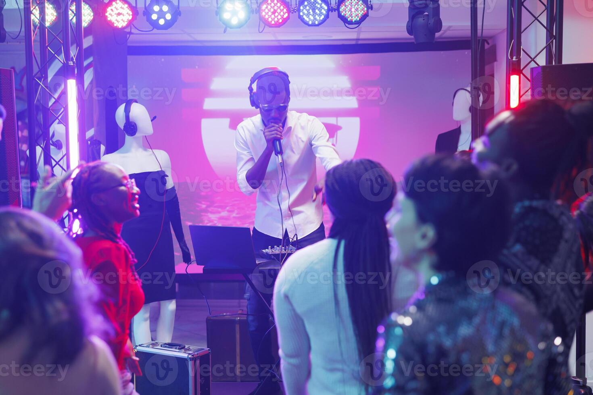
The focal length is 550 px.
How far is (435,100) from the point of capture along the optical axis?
645 cm

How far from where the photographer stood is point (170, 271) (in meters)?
3.80

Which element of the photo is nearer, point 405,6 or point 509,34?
point 509,34

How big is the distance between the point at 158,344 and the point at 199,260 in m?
0.57

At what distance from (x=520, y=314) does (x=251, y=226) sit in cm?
559

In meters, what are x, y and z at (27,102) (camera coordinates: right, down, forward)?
(-1.63, -0.57, 3.30)

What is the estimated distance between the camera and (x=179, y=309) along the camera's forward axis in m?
6.33

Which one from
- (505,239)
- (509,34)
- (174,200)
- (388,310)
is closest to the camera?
(505,239)

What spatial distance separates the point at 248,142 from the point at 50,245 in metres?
2.63

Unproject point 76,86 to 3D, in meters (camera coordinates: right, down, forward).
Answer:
(-1.42, -0.72, 3.52)

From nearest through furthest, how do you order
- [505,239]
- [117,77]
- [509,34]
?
[505,239]
[509,34]
[117,77]

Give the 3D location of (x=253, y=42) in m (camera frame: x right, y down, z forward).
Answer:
(-0.51, -1.81, 6.37)

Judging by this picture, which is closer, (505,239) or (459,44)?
(505,239)

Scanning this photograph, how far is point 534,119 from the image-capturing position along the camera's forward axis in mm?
1239

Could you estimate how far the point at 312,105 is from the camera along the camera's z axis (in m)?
6.43

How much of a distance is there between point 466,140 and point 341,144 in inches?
58.1

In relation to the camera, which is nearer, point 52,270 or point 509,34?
point 52,270

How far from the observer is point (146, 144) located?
6.32 metres

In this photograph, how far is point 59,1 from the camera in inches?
179

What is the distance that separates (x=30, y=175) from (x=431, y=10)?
10.5ft

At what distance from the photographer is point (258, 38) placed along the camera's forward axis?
6168 millimetres

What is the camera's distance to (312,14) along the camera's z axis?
16.2 feet

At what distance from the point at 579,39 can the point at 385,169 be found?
336 centimetres
